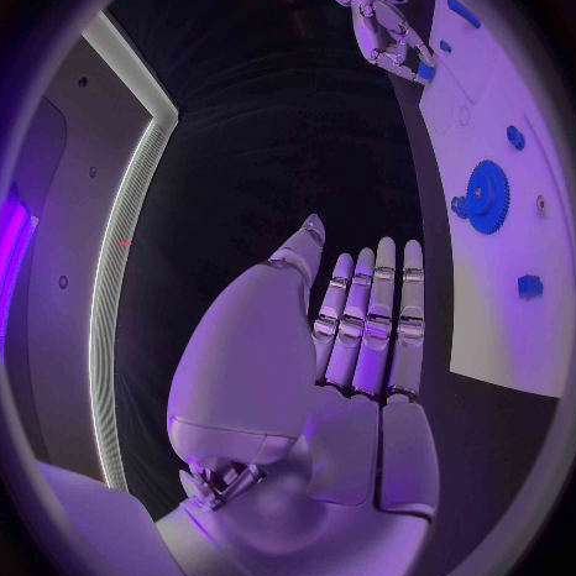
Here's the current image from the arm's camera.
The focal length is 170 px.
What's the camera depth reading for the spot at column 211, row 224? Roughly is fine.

It's 779 millimeters away.

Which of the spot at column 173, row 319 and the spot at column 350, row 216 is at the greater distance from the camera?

the spot at column 173, row 319

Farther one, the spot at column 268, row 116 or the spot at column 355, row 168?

Probably the spot at column 268, row 116.

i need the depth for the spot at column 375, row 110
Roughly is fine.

Somewhere near 695 millimeters.

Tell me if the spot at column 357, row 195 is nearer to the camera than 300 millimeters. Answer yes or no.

No

